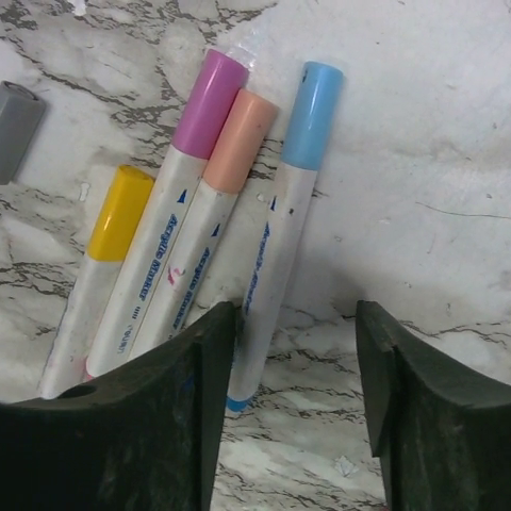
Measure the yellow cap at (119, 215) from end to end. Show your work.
Actual size ≈ 3.2 cm
Endpoints: (102, 260), (138, 169)
Size in pixels = √((138 - 102)² + (260 - 169)²) = 98 px
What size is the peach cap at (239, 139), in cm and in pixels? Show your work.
Actual size ≈ 3.1 cm
Endpoints: (216, 190), (260, 97)
Size in pixels = √((260 - 216)² + (190 - 97)²) = 103 px
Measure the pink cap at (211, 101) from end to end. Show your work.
Actual size ≈ 3.0 cm
Endpoints: (190, 154), (229, 59)
Size in pixels = √((229 - 190)² + (154 - 59)²) = 103 px
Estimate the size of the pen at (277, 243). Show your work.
Actual size ≈ 12.4 cm
Endpoints: (233, 410), (326, 65)
Size in pixels = √((326 - 233)² + (410 - 65)²) = 357 px
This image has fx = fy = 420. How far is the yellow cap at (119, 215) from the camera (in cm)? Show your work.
Distance from the camera = focal length · actual size / size in pixels = 420 · 3.2 / 98 = 13.7 cm
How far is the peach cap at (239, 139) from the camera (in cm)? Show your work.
Distance from the camera = focal length · actual size / size in pixels = 420 · 3.1 / 103 = 12.6 cm
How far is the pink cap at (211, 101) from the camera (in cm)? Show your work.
Distance from the camera = focal length · actual size / size in pixels = 420 · 3.0 / 103 = 12.2 cm
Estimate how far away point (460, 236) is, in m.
0.146
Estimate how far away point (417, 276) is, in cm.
15.0
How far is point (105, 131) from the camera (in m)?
0.133
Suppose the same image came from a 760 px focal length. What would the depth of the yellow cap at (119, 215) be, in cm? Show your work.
Distance from the camera = focal length · actual size / size in pixels = 760 · 3.2 / 98 = 24.8 cm
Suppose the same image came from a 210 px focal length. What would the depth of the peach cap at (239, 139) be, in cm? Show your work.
Distance from the camera = focal length · actual size / size in pixels = 210 · 3.1 / 103 = 6.3 cm
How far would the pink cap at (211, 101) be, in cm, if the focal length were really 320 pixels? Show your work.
Distance from the camera = focal length · actual size / size in pixels = 320 · 3.0 / 103 = 9.3 cm
